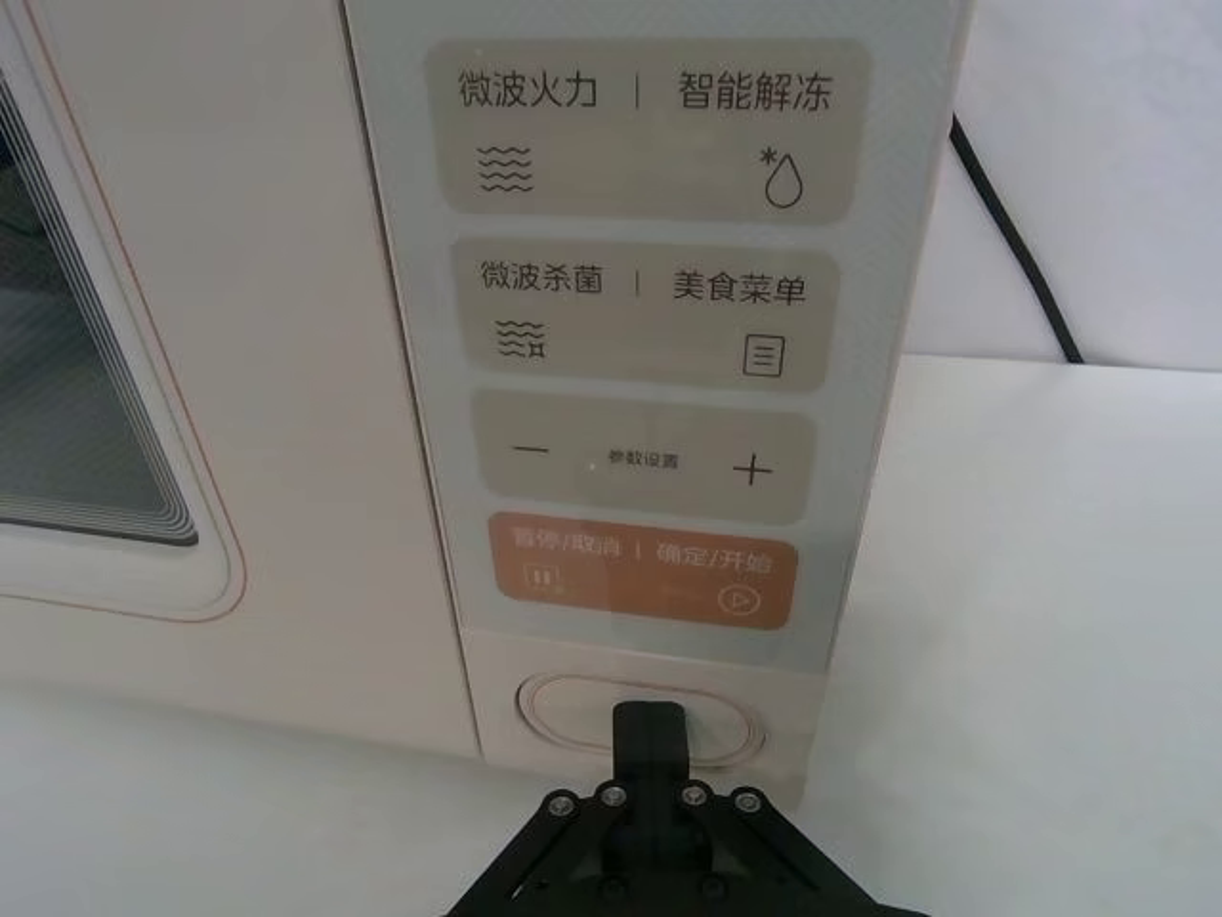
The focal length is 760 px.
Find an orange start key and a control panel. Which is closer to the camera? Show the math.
Orange start key: pixel (642, 568), depth ≈ 14.5 cm
Control panel: pixel (642, 342), depth ≈ 11.9 cm
Compare the depths: 11.9 < 14.5
Answer: control panel
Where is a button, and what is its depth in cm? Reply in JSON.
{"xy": [573, 711], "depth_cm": 17.4}
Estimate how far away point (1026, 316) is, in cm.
40.2
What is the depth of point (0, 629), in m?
0.207
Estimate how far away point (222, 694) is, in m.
0.201
